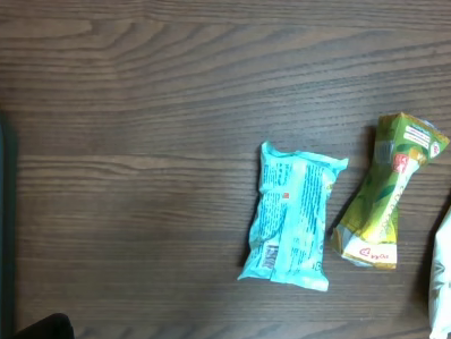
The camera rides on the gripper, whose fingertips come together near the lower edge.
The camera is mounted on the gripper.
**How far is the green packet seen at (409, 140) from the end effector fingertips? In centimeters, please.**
Roughly 24.9 centimeters.

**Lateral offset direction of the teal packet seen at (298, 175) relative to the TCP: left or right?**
I'm going with right.

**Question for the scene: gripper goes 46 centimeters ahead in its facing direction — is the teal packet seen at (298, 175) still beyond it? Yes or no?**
no

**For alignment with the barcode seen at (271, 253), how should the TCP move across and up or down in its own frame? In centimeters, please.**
In gripper coordinates, pointing the fingers straight at the barcode seen at (271, 253) calls for a shift of 1.0 centimeters right and 11.2 centimeters down.

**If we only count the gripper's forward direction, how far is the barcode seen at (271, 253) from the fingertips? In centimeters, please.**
Roughly 20.7 centimeters ahead of the tips.

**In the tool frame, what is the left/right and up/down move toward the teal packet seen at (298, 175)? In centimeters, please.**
It's 3.4 centimeters right and 4.8 centimeters down in the gripper's frame.

